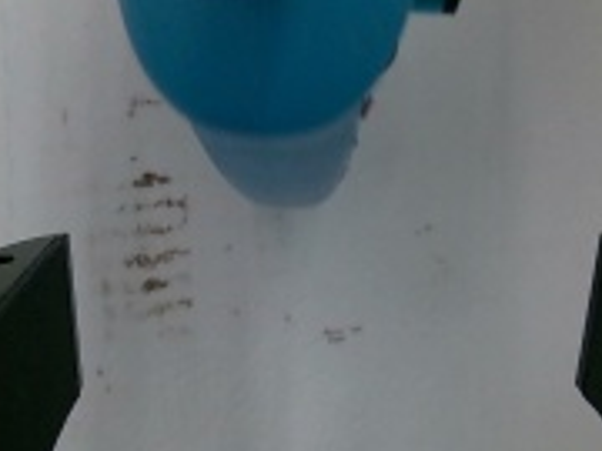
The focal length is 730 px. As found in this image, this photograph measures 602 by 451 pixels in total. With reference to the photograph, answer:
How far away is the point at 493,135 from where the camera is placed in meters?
0.317

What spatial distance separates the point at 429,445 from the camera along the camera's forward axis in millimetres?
309

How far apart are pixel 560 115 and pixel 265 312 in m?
0.151

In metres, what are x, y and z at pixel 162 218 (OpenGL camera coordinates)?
(-0.061, 0.003, -0.314)

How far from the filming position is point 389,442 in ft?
1.014

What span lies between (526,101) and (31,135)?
214 millimetres

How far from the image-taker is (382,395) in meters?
0.310

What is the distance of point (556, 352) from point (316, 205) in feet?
0.394

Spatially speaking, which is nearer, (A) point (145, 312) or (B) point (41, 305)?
(B) point (41, 305)

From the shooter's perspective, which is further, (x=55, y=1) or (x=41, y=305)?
(x=55, y=1)

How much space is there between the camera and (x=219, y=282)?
1.025ft

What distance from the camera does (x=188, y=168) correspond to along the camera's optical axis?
0.315 meters

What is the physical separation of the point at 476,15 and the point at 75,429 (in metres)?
0.250

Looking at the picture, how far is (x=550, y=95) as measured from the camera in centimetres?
31.8

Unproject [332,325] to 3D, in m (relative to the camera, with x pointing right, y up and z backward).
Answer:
(0.013, -0.043, -0.312)

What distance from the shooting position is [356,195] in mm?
315

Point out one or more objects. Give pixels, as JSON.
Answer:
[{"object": "bottle", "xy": [279, 48]}]
